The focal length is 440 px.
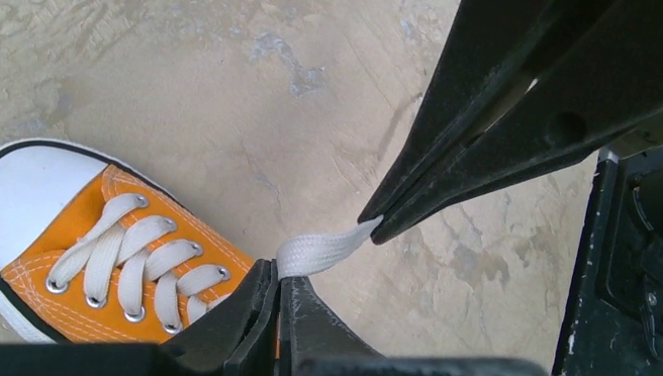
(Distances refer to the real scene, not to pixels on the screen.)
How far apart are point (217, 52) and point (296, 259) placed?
0.684 feet

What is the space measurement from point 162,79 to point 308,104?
9.6cm

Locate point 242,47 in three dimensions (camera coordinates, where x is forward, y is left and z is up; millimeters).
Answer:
(294, 62, 96)

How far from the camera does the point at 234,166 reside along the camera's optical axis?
0.263m

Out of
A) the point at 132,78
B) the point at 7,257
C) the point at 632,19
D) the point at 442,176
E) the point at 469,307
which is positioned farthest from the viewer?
the point at 469,307

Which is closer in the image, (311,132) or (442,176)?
(442,176)

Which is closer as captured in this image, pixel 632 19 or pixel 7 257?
pixel 632 19

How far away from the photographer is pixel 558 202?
356 millimetres

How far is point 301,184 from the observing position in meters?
0.275

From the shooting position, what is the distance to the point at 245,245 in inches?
9.75

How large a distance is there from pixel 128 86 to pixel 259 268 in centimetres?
18.1

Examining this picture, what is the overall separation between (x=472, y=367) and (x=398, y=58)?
13.24 inches

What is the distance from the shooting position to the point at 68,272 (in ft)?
0.558

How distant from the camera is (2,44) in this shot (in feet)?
0.766

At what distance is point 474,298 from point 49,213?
0.832 ft

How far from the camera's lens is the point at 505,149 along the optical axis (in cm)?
11.0

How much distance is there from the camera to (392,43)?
0.349 meters

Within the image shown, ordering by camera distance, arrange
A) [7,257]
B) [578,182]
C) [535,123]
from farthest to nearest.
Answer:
[578,182] → [7,257] → [535,123]

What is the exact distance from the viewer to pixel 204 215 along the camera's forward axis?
0.244m

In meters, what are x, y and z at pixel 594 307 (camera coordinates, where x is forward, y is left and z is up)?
(0.328, -0.193, -0.088)

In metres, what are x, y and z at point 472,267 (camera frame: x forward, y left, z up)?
(0.303, -0.096, -0.054)

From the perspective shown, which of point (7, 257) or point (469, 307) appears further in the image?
point (469, 307)

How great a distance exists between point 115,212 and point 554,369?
11.54 inches
